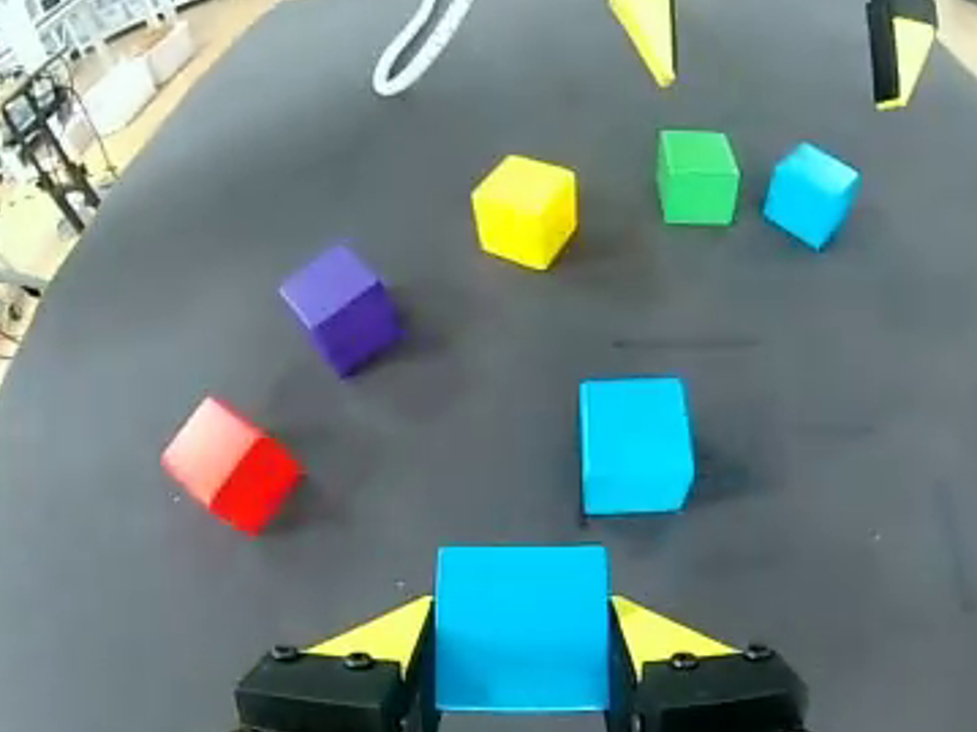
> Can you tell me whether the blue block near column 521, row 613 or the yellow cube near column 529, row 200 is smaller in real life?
the blue block
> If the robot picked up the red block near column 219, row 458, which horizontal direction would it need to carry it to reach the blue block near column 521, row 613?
right
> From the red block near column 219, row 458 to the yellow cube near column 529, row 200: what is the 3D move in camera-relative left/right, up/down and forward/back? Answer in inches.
right by 3.7 in / up by 3.7 in / forward by 1.9 in
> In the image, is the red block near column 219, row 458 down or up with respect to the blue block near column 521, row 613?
up
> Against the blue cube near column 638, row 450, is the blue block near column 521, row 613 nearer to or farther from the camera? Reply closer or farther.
closer
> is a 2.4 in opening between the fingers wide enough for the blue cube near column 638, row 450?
yes
